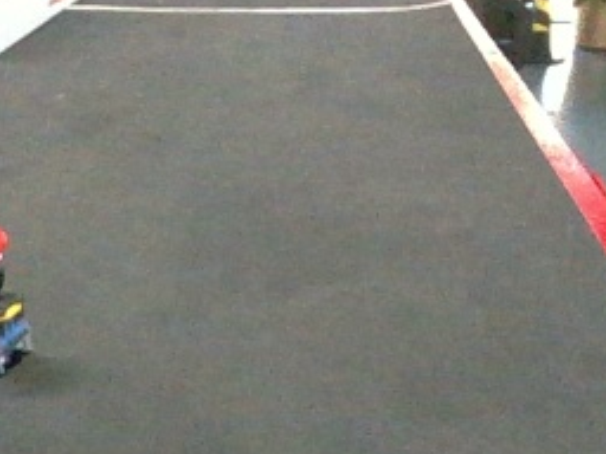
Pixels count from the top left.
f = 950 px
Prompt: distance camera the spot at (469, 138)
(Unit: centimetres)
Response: 95.1 cm.

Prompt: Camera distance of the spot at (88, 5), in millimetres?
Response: Approximately 1543 mm.

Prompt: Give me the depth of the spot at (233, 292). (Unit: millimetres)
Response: The camera is 642 mm from the spot at (233, 292).

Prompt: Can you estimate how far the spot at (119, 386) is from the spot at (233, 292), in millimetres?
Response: roughly 137 mm

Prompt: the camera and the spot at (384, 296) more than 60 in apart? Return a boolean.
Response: false

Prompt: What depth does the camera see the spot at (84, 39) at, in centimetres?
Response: It's roughly 132.8 cm from the lens.

